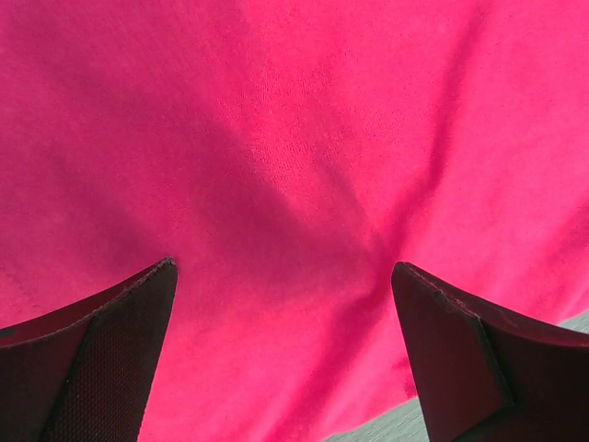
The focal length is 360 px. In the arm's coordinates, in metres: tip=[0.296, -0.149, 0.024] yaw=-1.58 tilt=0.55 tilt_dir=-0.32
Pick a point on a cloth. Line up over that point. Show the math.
Cloth: pixel (291, 147)
Spot straight below the gripper: (283, 257)
Offset right in the picture ~ 0.004 m
Offset up in the picture ~ 0.048 m
Picture right, in the arm's axes = (cos(yaw), sin(yaw)) = (cos(-1.58), sin(-1.58)) = (-0.009, -1.000)
Picture up, in the arm's axes = (-sin(yaw), cos(yaw)) = (1.000, -0.009)
Move = offset right * picture right + offset up * picture up = 0.004 * (-0.009, -1.000) + 0.048 * (1.000, -0.009) = (0.048, -0.004) m
New position = tip + move = (0.296, -0.149) + (0.048, -0.004) = (0.344, -0.153) m
Length of the move = sqrt(0.048**2 + (-0.004)**2) = 0.048 m
Lined up to begin with (within 0.02 m)? 0.048 >= 0.02, so no
